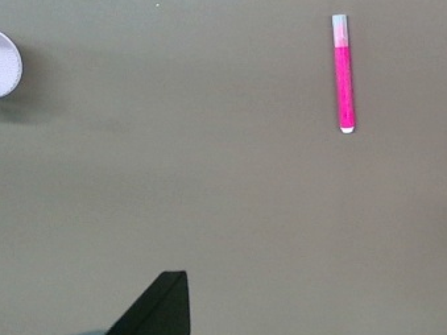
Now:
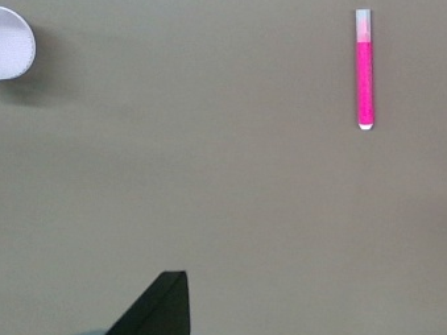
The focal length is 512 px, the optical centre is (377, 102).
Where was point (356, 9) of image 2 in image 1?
[332, 15]
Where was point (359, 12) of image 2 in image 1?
[335, 18]
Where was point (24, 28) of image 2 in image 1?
[10, 47]
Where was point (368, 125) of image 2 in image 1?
[349, 129]
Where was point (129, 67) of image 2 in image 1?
[114, 81]
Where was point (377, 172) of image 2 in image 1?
[361, 174]
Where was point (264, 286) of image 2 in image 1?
[255, 293]
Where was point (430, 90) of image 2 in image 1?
[409, 91]
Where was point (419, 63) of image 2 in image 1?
[397, 66]
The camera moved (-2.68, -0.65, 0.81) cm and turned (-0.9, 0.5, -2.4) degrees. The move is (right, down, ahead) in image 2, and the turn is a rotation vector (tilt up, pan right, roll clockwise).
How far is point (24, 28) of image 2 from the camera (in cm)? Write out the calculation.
Match in image 1: (10, 47)
Lens distortion: too large to triangulate
Depth ≈ 55.4 cm
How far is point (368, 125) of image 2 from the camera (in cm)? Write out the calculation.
Match in image 1: (349, 129)
Lens distortion: small
Corrected for the turn = (349, 129) rotated by (0.9, -0.5, 2.4) degrees = (344, 120)
Shift in x = 344 - 368 = -24 px
Pixels from centre = 344 - 377 = -33 px
Depth = (focal length * move right - pixels from centre * move ahead) / shift = (512 * (-2.68) - (-33) * 0.81) / (-24) = (-1372.16 - (-26.73)) / (-24) = -1345.43 / (-24) = 56.1 cm
